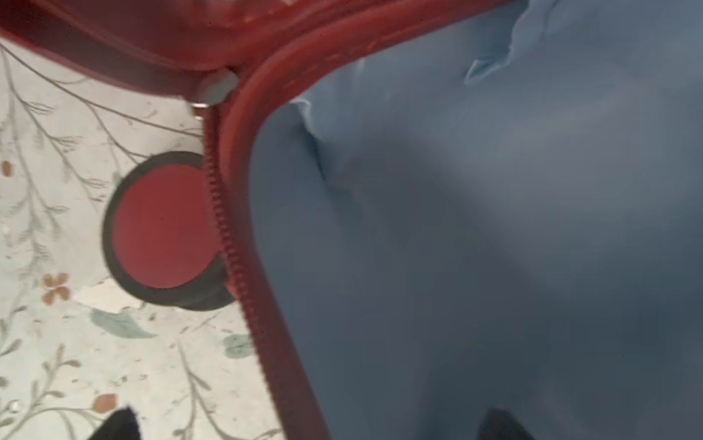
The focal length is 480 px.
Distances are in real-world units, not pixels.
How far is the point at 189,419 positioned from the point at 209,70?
16.4cm

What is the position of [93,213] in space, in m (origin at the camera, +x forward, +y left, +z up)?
(0.232, 0.129, 0.003)

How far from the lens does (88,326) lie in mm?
225

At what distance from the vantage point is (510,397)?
0.715ft

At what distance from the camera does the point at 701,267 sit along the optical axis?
232mm

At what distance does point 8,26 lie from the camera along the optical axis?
0.073 metres

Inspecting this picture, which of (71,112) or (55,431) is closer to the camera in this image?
(55,431)

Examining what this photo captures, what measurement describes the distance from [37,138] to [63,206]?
38 millimetres

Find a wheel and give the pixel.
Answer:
(160, 228)

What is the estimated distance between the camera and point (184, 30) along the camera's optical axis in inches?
4.11

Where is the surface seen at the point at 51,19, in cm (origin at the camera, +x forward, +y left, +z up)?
(7.9, 5.4, 3.3)

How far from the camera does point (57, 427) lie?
0.219 metres

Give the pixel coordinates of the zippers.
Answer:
(257,322)

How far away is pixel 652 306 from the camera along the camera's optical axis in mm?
230

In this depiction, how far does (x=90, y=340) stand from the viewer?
0.224m

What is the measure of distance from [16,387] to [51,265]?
0.175 feet

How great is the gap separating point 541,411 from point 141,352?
0.584ft
